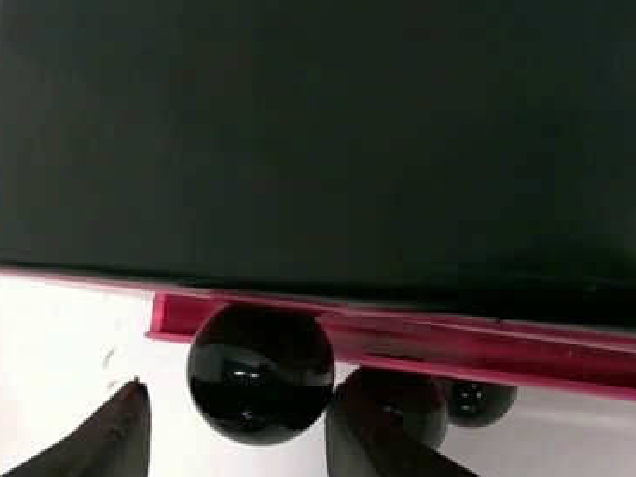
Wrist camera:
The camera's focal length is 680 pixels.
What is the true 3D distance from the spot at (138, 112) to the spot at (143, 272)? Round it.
Approx. 3cm.
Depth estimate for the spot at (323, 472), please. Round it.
Approx. 29cm.
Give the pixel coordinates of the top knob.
(259, 372)
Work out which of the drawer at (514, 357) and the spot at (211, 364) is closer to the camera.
The spot at (211, 364).
